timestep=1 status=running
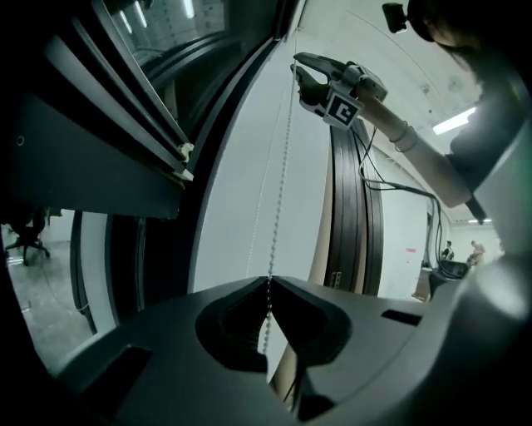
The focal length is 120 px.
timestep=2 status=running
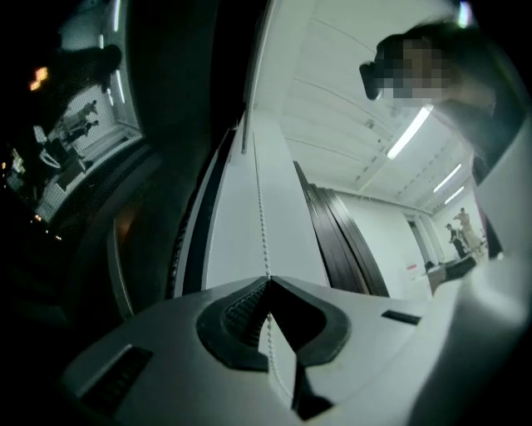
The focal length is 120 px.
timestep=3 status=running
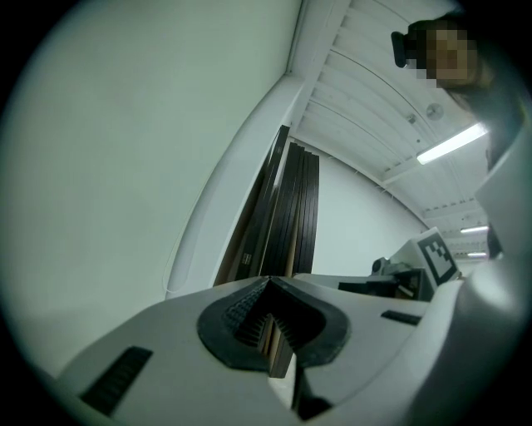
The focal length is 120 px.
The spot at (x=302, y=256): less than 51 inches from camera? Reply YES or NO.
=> YES
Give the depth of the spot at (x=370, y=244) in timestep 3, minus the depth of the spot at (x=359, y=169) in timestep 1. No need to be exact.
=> 50 inches
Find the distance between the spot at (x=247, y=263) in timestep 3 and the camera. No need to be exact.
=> About 24 inches
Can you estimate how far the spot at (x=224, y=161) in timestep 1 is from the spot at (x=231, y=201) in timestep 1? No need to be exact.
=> About 3 inches
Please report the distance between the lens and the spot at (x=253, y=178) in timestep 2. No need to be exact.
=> About 15 inches
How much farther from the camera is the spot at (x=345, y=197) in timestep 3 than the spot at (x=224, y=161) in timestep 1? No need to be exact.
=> 65 inches
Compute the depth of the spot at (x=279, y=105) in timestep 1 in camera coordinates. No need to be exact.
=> About 11 inches
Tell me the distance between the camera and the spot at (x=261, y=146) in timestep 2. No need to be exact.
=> About 20 inches
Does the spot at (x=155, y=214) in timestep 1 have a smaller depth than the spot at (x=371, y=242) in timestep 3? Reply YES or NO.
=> YES
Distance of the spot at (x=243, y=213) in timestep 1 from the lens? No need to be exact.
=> About 10 inches
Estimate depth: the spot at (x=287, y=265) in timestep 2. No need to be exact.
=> About 10 inches
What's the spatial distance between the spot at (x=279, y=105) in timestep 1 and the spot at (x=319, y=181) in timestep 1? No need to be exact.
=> About 9 inches
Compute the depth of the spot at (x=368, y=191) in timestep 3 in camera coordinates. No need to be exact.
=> About 79 inches
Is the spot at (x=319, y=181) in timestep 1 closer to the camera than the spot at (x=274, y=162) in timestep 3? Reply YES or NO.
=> YES
